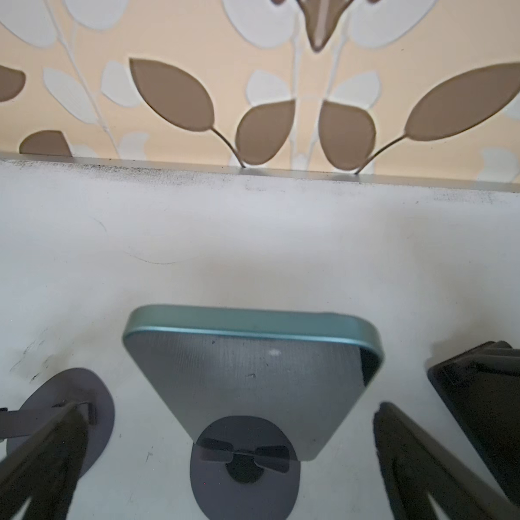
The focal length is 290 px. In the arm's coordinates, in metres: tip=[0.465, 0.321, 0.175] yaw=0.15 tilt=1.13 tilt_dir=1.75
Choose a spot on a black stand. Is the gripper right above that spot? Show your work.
Black stand: at (506, 428)
Where the gripper would land: (234, 442)
Offset right in the image ≈ 0.201 m
Offset up in the image ≈ 0.015 m
Image right, in the arm's axes = (cos(yaw), sin(yaw)) = (cos(0.15), sin(0.15)) = (0.989, 0.149)
Image up, in the arm's axes = (-sin(yaw), cos(yaw)) = (-0.149, 0.989)
Move = offset right · image right + offset up · image up = 0.201 · (0.989, 0.149) + 0.015 · (-0.149, 0.989) = (0.197, 0.045) m
Goal = tip + move = (0.465, 0.321) + (0.197, 0.045) = (0.662, 0.366) m
Distance to move = √(0.197² + 0.045²) = 0.202 m
Lined up (within 0.02 m)? 0.202 ≥ 0.02, so no
